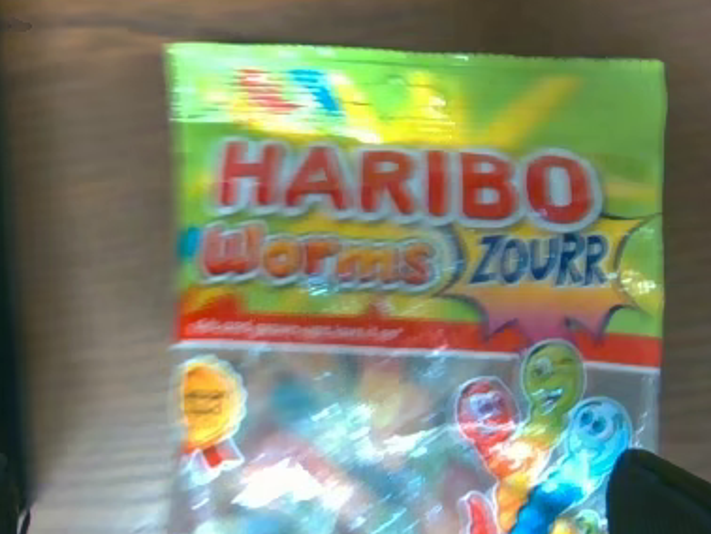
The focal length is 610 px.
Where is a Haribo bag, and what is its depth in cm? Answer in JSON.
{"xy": [414, 382], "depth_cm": 16.4}
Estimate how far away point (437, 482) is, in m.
0.161
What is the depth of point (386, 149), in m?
0.174
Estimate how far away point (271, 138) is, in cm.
17.7
